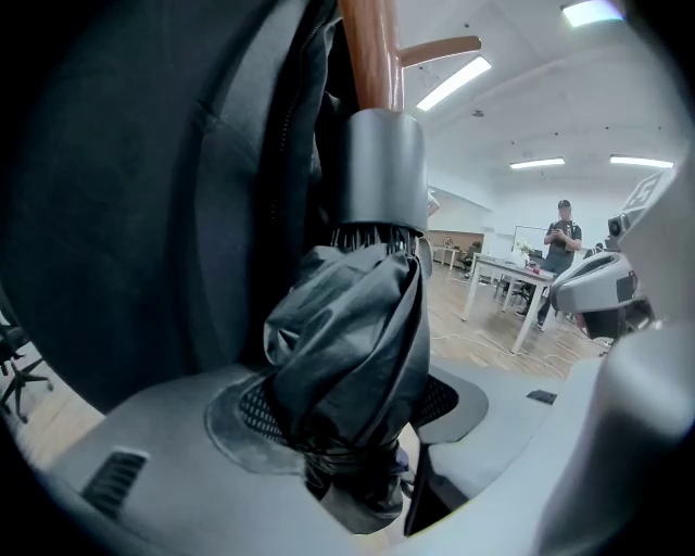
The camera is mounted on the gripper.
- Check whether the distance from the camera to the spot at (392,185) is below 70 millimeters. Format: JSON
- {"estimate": false}
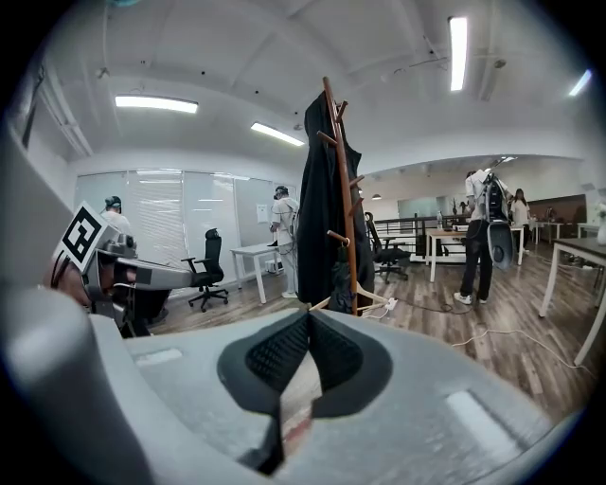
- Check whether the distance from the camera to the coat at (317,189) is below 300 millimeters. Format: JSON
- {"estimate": false}
